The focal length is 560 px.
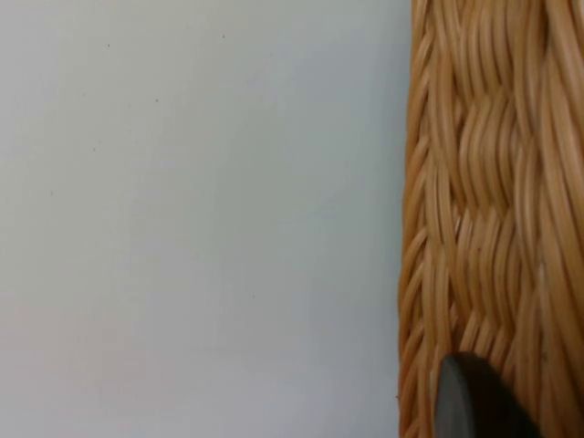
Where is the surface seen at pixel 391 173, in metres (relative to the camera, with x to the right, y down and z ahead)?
(0.052, -0.030, 0.304)

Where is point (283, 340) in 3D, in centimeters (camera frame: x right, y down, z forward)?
(-0.6, 5.4, 26.9)

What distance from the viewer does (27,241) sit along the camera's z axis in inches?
8.39

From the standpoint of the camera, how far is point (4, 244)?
0.686 ft

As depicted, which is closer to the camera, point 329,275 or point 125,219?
point 125,219

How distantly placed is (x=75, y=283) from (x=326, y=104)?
0.145 metres

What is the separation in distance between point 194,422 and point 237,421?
21 mm

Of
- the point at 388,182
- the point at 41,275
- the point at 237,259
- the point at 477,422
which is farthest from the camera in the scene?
the point at 388,182

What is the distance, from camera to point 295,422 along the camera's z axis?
0.898 ft

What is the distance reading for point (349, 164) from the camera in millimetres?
289

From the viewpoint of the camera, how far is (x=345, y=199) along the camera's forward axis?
28.8 centimetres

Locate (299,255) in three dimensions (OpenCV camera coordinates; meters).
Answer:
(0.002, 0.013, 0.274)

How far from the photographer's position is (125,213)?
0.760 feet

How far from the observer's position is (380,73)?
29.9 cm

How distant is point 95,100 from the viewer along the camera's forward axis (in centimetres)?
22.6

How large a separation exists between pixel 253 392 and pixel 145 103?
0.138 m

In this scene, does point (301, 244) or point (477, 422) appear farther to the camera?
point (301, 244)

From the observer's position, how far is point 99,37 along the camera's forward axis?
226mm

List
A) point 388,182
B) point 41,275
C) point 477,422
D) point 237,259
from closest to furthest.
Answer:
point 477,422 → point 41,275 → point 237,259 → point 388,182

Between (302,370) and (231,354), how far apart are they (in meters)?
0.040

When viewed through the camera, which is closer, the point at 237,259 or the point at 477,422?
the point at 477,422

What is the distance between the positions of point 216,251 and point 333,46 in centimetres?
12.0

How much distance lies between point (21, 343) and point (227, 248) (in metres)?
0.090
